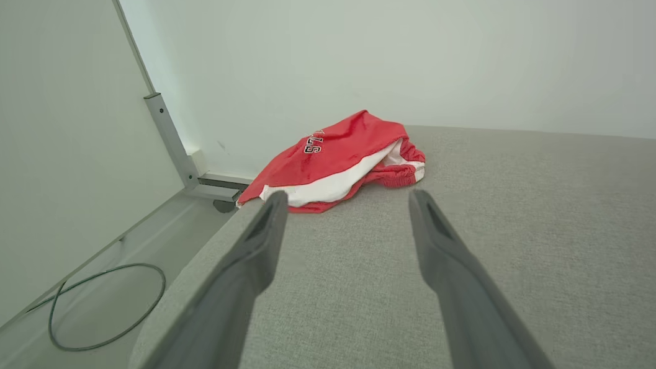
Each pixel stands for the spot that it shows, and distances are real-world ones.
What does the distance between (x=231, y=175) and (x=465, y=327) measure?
3.401 feet

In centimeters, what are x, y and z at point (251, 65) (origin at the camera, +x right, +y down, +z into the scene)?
(-19.8, -30.9, 79.6)

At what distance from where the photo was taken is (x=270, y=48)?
751mm

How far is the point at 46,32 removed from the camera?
629 mm

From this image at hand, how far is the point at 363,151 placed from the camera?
0.369 metres

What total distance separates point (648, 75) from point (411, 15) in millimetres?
450

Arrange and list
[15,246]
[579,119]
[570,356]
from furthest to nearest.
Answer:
[15,246] → [579,119] → [570,356]

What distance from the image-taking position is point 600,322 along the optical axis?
20.5 centimetres

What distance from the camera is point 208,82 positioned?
0.877 metres

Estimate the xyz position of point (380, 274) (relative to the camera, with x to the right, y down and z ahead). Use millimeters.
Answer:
(49, 83, 275)

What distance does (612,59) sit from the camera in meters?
0.506

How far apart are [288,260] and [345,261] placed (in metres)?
0.060

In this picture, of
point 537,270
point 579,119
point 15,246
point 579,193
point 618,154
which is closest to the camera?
point 537,270

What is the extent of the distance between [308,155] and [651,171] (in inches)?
16.28

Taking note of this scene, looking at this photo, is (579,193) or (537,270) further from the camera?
(579,193)

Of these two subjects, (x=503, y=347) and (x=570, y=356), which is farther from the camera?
(x=570, y=356)

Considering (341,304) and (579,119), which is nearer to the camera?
(341,304)

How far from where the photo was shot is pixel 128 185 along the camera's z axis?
83.8cm

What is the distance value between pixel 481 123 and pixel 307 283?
561 millimetres

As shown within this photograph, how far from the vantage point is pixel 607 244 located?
0.828ft

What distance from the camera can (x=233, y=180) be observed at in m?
1.024

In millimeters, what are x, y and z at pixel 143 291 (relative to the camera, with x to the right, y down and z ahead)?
(-484, 282, 795)

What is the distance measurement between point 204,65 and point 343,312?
0.821 m
